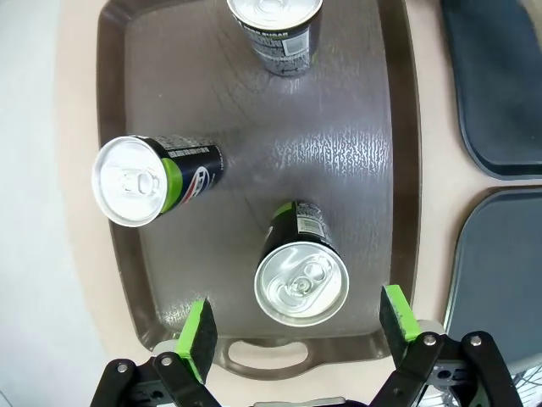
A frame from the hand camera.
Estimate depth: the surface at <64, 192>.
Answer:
304 mm.
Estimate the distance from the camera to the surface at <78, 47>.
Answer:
About 263 mm.
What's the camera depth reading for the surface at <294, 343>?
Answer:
Its depth is about 309 mm.
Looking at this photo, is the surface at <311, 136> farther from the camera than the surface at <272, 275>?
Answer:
yes
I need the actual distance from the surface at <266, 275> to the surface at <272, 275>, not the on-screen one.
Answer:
Just about 3 mm.
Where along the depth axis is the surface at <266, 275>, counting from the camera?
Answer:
The camera is 164 mm from the surface at <266, 275>.
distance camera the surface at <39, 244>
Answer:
Roughly 329 mm.
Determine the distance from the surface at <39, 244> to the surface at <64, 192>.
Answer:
Looks like 100 mm.
